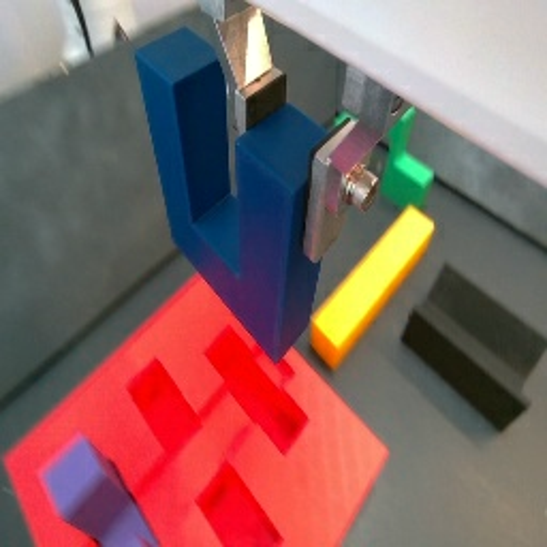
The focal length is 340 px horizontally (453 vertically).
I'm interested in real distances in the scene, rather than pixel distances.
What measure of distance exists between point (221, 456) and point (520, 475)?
11.26 inches

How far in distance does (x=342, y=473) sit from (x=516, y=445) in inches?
7.78

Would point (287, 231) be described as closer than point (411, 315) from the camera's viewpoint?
Yes

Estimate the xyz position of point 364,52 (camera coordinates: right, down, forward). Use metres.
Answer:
(0.021, -0.036, 0.071)

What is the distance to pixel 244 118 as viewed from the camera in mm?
129

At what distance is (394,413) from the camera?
350 mm

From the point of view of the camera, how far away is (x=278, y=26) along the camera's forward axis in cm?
53.7

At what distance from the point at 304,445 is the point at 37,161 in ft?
1.189

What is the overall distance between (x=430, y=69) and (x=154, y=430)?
1.101ft

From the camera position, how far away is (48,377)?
37.4 centimetres

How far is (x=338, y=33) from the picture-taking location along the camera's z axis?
0.074 m

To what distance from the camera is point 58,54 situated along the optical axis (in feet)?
2.531

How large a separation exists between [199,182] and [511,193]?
0.485 m

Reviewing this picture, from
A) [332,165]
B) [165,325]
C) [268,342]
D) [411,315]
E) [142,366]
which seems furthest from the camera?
[411,315]

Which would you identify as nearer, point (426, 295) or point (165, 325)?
point (165, 325)

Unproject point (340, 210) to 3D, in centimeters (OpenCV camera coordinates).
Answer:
(2.6, -1.7, 11.8)

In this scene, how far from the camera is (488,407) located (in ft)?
1.103

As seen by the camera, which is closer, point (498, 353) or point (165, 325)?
point (165, 325)

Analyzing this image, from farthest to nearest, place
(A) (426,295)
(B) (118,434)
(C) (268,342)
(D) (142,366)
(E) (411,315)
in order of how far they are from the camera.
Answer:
(A) (426,295), (E) (411,315), (D) (142,366), (B) (118,434), (C) (268,342)

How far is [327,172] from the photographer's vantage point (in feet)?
0.358

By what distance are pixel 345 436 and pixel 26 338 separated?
0.344 metres

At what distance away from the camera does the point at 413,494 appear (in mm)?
312

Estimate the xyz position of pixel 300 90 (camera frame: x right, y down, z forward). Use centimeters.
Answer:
(5.6, -23.5, 56.4)
